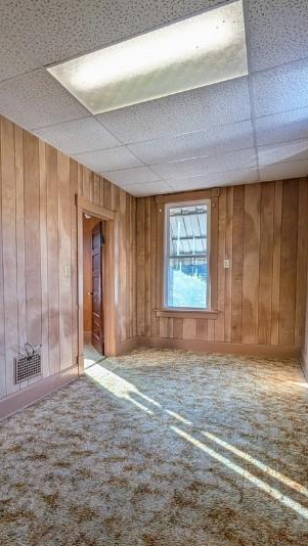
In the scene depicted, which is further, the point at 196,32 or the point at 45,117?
the point at 45,117

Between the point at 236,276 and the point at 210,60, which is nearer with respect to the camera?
the point at 210,60

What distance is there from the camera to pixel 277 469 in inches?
67.6

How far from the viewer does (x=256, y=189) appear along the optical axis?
457 centimetres

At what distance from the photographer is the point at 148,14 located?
158 cm

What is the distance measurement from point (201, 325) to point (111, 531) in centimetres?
367

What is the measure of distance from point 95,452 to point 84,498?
0.42 meters

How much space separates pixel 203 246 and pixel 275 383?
2.31m

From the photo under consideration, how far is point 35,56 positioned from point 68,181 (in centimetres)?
155

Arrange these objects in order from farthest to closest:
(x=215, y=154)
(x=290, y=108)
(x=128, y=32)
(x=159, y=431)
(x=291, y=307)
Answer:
(x=291, y=307)
(x=215, y=154)
(x=290, y=108)
(x=159, y=431)
(x=128, y=32)

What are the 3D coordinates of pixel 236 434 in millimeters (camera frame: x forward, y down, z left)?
(2133, 1159, -587)

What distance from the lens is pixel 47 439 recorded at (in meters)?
2.00

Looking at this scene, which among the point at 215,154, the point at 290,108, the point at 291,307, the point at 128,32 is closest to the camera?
the point at 128,32

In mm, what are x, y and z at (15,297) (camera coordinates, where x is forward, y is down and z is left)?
(2542, 218, 1195)

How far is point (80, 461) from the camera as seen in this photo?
1.74 metres

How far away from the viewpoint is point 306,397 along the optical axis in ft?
9.41

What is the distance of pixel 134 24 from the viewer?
1636 mm

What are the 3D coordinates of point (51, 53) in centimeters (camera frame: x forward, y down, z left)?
(180, -124, 59)

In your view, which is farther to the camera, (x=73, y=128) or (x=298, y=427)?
(x=73, y=128)

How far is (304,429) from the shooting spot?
7.27 ft

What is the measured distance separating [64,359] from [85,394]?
488mm

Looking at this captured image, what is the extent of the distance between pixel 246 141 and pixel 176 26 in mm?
1683

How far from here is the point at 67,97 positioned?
2256 millimetres
